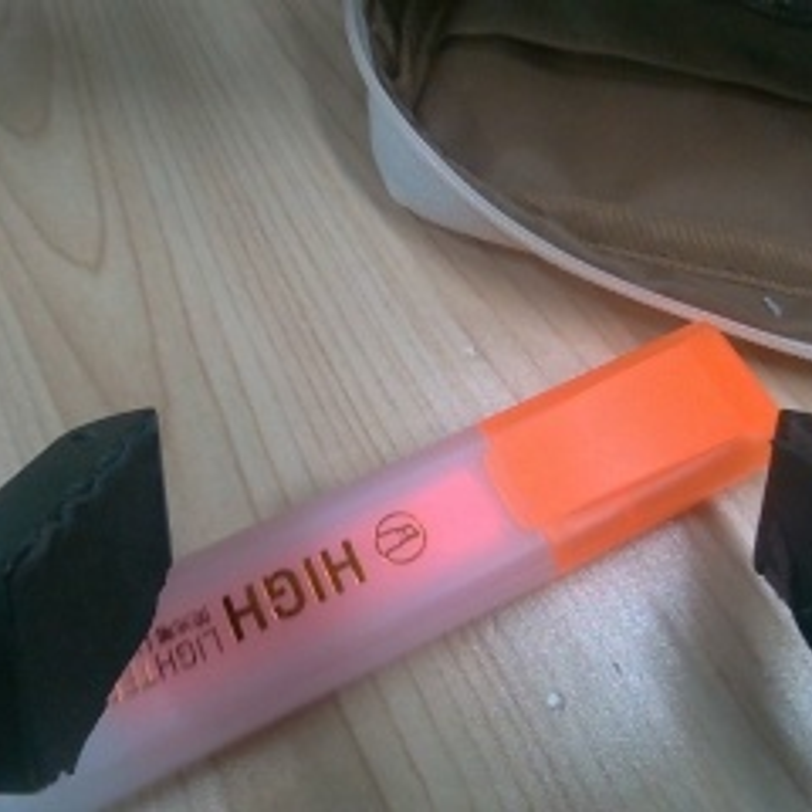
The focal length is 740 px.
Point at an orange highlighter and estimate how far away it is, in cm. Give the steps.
Location: (326, 590)
Endpoints: (312, 502), (390, 656)
Apparent size = √((390 - 312)² + (656 - 502)²) = 173 px
Actual size ≈ 2.3 cm
Depth = focal length × actual size / apparent size = 740 × 2.3 / 173 = 9.8 cm
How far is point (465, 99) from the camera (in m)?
0.138
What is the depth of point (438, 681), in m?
0.102
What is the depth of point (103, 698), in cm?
7.2
